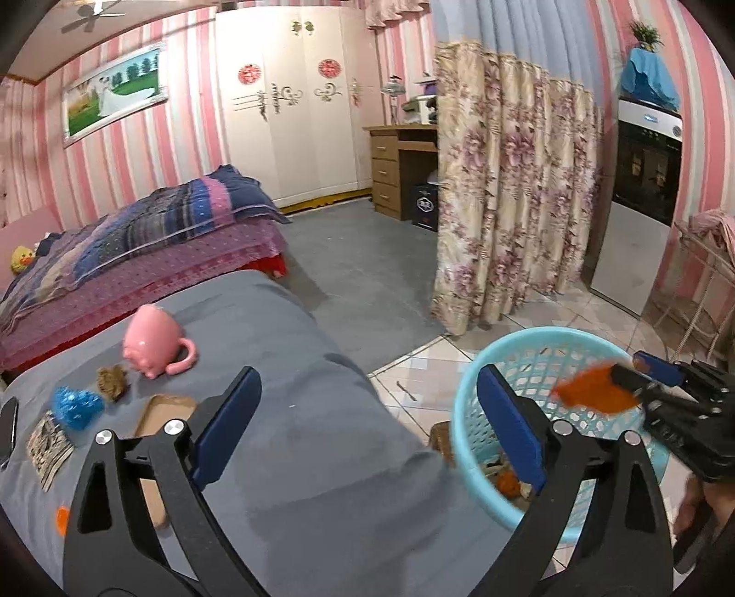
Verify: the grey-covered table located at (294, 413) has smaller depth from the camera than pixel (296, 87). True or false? True.
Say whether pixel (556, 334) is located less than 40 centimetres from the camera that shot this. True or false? True.
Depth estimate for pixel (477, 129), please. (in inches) 23
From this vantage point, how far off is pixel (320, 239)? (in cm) 194
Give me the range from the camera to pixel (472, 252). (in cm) 78
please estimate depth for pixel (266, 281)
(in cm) 45
